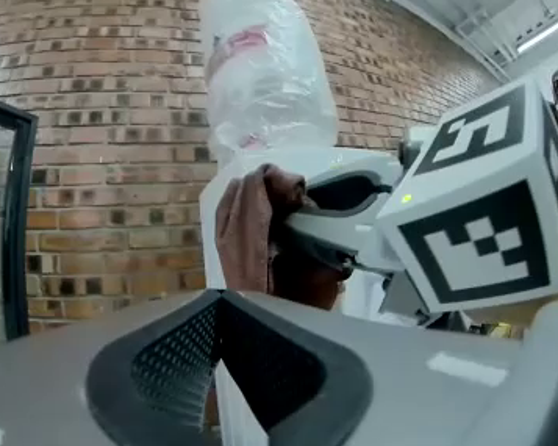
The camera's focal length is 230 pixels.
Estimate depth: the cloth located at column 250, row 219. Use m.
~0.176 m

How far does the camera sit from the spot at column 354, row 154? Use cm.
~33.6 cm

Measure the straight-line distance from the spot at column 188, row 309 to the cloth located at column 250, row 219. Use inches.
~3.8 in

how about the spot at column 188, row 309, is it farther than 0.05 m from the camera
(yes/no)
yes

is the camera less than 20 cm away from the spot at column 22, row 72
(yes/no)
no

